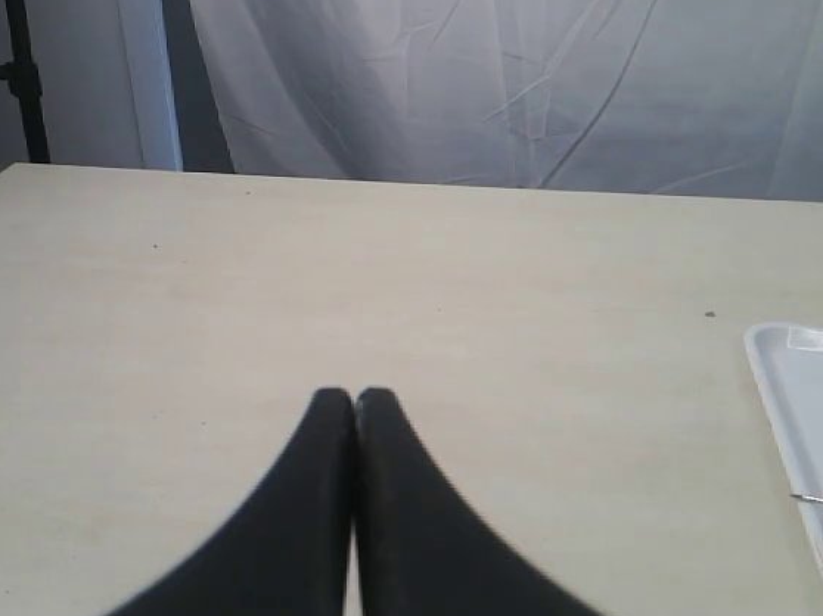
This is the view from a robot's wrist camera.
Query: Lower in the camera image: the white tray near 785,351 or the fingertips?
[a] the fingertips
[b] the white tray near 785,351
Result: [a]
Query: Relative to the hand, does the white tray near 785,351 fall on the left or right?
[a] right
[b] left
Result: [a]
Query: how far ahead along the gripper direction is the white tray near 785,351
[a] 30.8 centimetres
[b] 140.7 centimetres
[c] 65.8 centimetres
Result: [a]
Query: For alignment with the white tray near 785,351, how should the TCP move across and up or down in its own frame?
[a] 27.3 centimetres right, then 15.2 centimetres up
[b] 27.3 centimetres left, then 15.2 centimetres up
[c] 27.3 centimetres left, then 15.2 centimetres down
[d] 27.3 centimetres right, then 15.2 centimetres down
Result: [d]
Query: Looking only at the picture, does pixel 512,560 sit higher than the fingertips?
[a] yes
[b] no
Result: [b]
